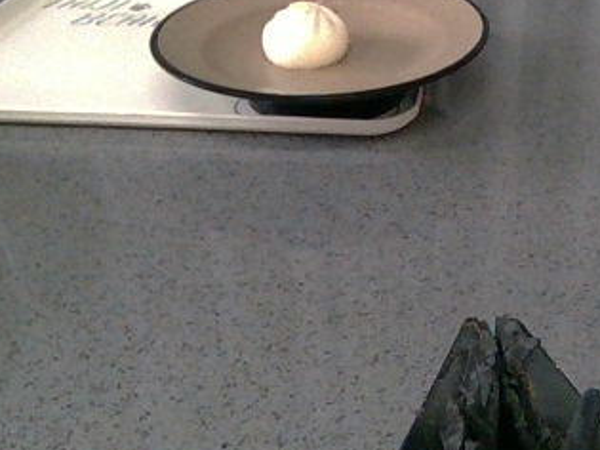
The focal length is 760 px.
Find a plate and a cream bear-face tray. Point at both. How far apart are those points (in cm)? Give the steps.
Plate: pixel (414, 29), depth ≈ 55.7 cm
Cream bear-face tray: pixel (58, 54), depth ≈ 59.2 cm
Gap across the image ≈ 28.0 cm
Depth gap = 59.2 - 55.7 = 3.5 cm
Total distance = √(gap across the image² + depth gap²) = √(28.0² + 3.5²) = 28.2 cm
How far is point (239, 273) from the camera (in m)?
0.37
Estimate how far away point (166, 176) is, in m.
0.45
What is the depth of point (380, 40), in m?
0.55
